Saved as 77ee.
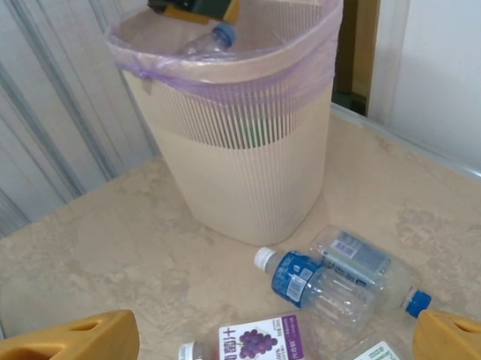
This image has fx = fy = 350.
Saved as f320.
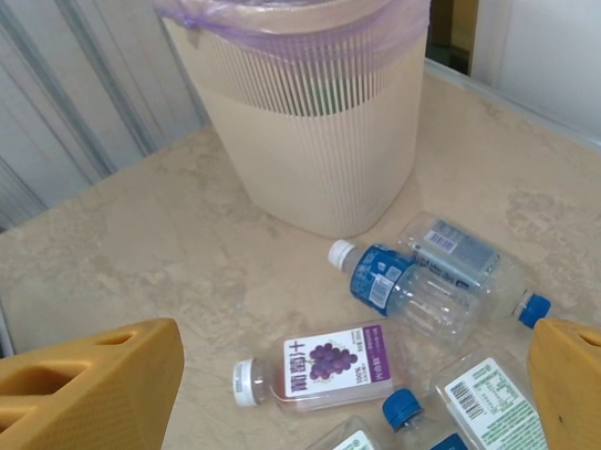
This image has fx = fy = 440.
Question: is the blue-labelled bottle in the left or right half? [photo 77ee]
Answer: right

